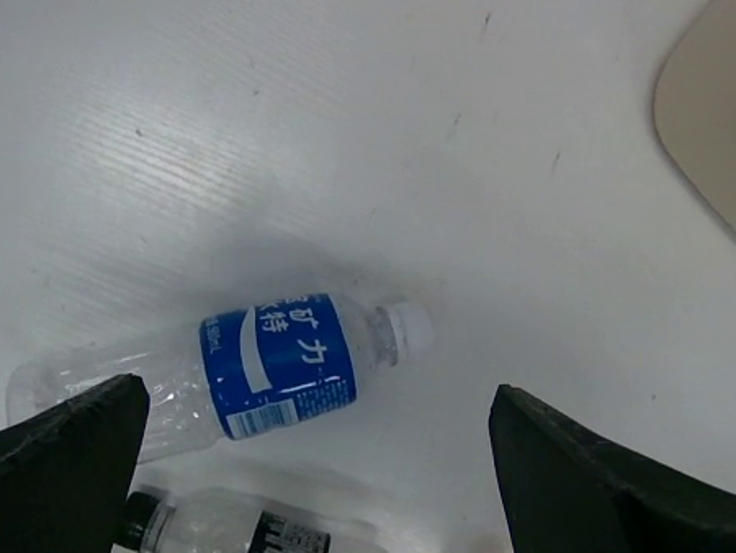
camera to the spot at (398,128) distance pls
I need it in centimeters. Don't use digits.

Thirty-six centimetres.

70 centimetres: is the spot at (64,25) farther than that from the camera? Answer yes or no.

No.

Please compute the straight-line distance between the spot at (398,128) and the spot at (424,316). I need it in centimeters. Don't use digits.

Ten centimetres.

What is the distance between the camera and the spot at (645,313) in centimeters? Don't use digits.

Forty centimetres.

